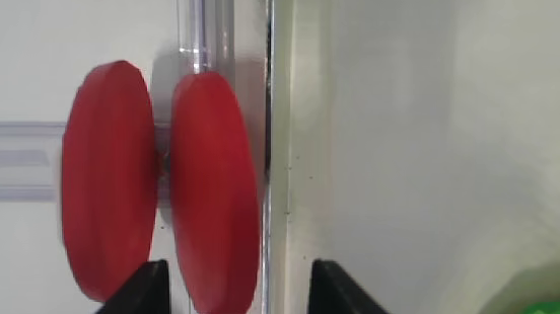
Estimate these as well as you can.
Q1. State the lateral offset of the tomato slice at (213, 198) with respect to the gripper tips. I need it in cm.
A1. Left 0.7 cm.

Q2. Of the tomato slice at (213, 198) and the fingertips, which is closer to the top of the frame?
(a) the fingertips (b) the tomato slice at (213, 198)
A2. b

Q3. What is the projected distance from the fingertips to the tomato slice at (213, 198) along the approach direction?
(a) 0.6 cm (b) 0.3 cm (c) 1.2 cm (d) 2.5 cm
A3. d

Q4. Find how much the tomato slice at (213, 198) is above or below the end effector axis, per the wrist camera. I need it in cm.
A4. Up 1.0 cm.

